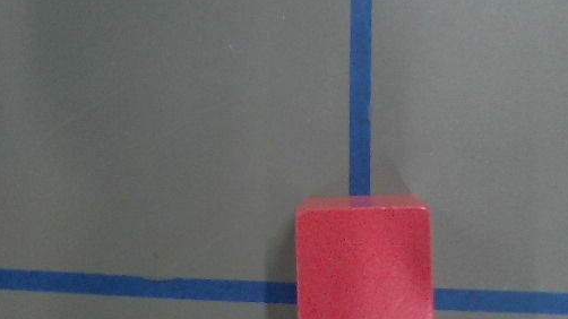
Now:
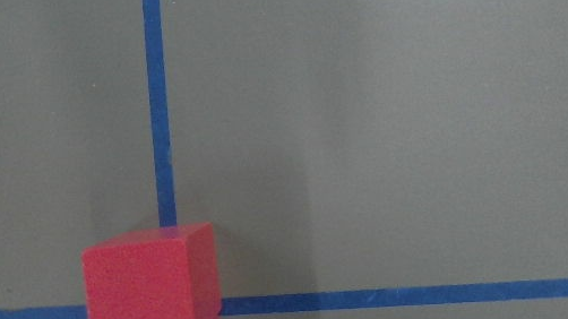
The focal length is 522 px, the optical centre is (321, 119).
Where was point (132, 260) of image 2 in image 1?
[360, 229]
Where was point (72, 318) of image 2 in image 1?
[231, 295]
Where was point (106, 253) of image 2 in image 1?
[327, 217]
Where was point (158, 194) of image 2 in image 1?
[350, 154]
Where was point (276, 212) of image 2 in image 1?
[493, 190]
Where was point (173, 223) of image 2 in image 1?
[365, 192]
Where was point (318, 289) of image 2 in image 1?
[537, 287]
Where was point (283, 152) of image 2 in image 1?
[508, 119]
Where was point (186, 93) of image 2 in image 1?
[395, 37]
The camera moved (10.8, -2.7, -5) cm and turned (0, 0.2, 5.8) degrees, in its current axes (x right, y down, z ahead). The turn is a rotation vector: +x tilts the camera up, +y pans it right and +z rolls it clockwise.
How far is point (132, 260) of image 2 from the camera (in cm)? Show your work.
Same point in image 1: (360, 229)
Lens distortion: small
Corrected for the turn = (360, 229) rotated by (0, -0.2, -5.8) degrees = (369, 225)
Parallax in x = 369 - 132 = 237 px
Pixels from centre = 369 - 321 = 48 px
Depth = (focal length * move right - pixels from centre * move ahead) / parallax = (522 * 10.8 - 48 * (-5)) / 237 = (5637.6 - (-240)) / 237 = 5877.6 / 237 = 24.8 cm
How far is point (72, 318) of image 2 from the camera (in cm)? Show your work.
Same point in image 1: (231, 295)
Lens distortion: small
Corrected for the turn = (231, 295) rotated by (0, -0.2, -5.8) degrees = (247, 303)
Parallax in x = 247 - 72 = 175 px
Pixels from centre = 247 - 321 = -74 px
Depth = (focal length * move right - pixels from centre * move ahead) / parallax = (522 * 10.8 - (-74) * (-5)) / 175 = (5637.6 - 370) / 175 = 5267.6 / 175 = 30.1 cm
